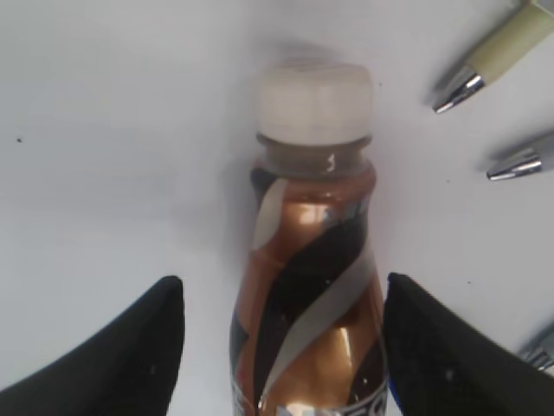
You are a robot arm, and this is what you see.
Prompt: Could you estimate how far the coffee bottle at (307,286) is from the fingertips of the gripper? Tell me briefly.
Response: The coffee bottle at (307,286) lies roughly 0.3 in from the fingertips.

